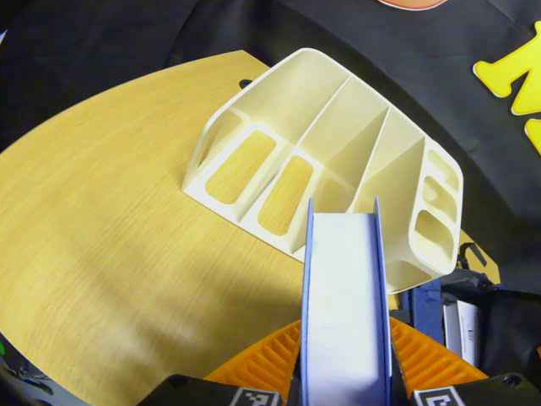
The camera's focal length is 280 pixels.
- how far away is the book at (346, 300) from the camera in this shot
A rough figure will do. Spell it out.
- eleven centimetres
- how far away is the dark schoolbag at (522, 326) from the camera in this shot
A rough figure will do. Spell it out.
- twenty-five centimetres
- how far away is point (331, 121) from the camera in this shot
A rough figure will do. Spell it out.
- forty centimetres
- how far away is the cream bookshelf at (328, 157) from the camera in this shot
A rough figure will do. Spell it out.
- forty-five centimetres
- how far away is point (193, 188) from the camera in this shot
A rough figure will do. Spell it out.
- thirty-three centimetres
- how far away is point (351, 305) from the camera in this shot
A rough figure will do. Spell it out.
- eleven centimetres
- Please report the distance between the lens and point (417, 43). A rough figure will do. Spell it out.
- forty-two centimetres
- From the camera, how far is point (484, 127)? A rough figure will do. Spell it out.
- forty-five centimetres
